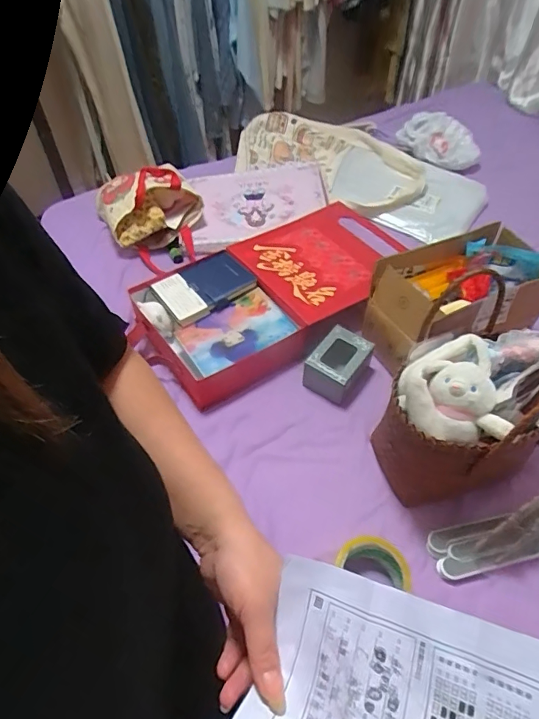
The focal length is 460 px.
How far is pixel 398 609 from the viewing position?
296 millimetres

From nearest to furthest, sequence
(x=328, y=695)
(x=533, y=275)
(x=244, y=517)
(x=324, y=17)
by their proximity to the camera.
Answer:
(x=328, y=695) < (x=244, y=517) < (x=533, y=275) < (x=324, y=17)

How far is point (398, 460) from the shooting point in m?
0.660

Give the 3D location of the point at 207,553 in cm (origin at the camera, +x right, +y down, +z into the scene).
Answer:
(-4.8, 15.2, 36.3)

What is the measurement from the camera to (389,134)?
150.2cm

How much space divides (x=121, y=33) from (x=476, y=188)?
4.029 ft

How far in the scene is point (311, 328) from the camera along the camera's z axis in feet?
2.824

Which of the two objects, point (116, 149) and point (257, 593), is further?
point (116, 149)

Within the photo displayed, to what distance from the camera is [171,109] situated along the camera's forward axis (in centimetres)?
178.4

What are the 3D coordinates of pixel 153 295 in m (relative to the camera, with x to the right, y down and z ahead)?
(-0.232, -0.127, 0.929)

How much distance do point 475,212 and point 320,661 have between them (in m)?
1.124

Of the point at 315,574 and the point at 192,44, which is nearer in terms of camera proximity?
the point at 315,574

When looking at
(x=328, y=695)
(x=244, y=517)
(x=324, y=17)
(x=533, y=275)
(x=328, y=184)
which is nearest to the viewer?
(x=328, y=695)

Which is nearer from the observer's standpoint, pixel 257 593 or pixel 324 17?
pixel 257 593

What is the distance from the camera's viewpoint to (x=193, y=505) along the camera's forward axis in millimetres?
371

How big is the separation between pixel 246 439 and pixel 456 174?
100.4cm

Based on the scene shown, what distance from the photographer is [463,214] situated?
46.00 inches

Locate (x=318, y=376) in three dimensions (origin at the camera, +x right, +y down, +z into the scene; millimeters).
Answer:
(87, 30, 824)

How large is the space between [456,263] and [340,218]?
0.325 meters

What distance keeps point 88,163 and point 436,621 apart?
2242mm

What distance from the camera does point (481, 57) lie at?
2080mm

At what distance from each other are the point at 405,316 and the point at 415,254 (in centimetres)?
12.6

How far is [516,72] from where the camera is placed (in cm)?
150.6
